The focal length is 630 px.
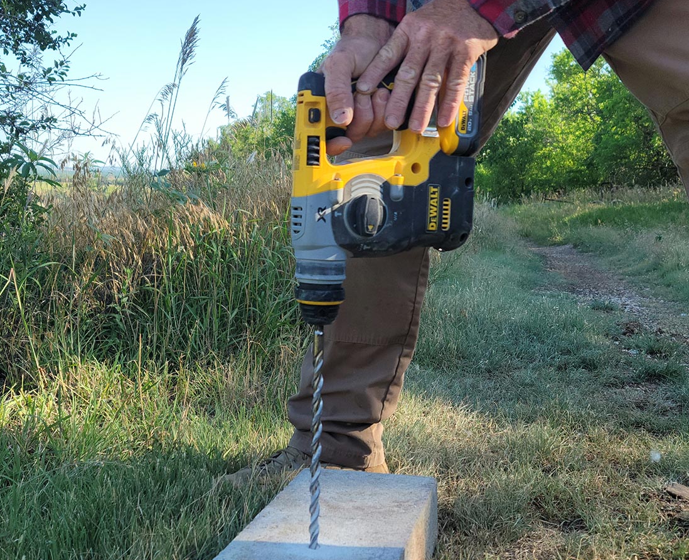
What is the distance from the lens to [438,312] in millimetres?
4262

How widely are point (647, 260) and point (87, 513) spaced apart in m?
8.20

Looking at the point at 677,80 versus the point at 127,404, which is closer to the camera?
the point at 677,80

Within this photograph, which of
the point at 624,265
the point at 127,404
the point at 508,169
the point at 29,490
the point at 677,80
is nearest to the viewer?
the point at 677,80

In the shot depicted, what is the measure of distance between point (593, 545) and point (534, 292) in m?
4.62

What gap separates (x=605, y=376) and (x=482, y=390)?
2.53 feet

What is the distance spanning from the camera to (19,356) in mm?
2819

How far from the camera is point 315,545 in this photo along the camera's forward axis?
148 centimetres

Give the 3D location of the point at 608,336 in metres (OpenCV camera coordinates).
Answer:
(1.82, 0.39, 4.33)

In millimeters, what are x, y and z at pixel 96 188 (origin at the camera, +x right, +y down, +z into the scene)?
(-1404, -517, 3599)

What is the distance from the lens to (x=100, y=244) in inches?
123

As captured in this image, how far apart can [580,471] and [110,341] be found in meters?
2.09

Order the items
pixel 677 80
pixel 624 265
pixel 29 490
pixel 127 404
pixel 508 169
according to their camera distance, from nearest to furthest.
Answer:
pixel 677 80 < pixel 29 490 < pixel 127 404 < pixel 624 265 < pixel 508 169

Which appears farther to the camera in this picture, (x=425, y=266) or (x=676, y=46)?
(x=425, y=266)

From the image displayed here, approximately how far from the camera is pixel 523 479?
81.0 inches

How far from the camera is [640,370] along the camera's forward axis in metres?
3.47

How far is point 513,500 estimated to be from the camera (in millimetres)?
1931

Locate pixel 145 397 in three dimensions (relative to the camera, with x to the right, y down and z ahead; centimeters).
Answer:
(-82, 48, 260)

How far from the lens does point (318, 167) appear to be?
1.56 m

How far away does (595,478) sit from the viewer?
6.95ft

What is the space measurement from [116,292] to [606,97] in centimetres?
3186

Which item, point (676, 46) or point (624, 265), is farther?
point (624, 265)

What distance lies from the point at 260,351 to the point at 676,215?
1115 centimetres
